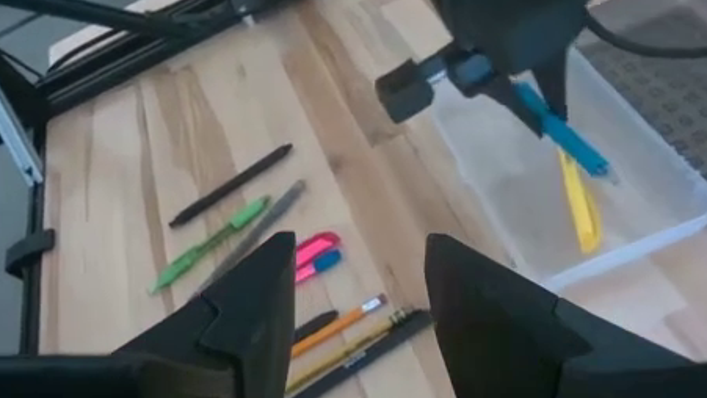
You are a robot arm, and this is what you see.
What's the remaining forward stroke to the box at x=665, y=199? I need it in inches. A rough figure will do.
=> 9 in
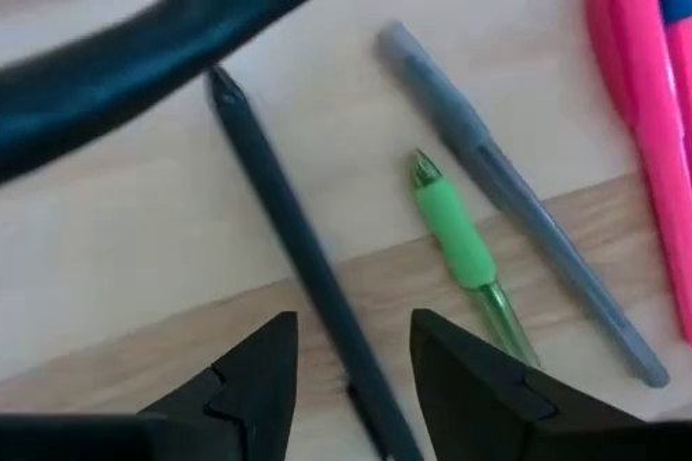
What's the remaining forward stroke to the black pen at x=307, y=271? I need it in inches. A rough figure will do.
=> 1 in
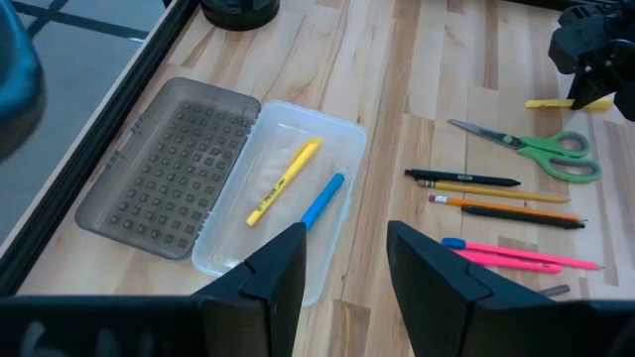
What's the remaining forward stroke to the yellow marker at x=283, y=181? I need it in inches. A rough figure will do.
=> 10 in
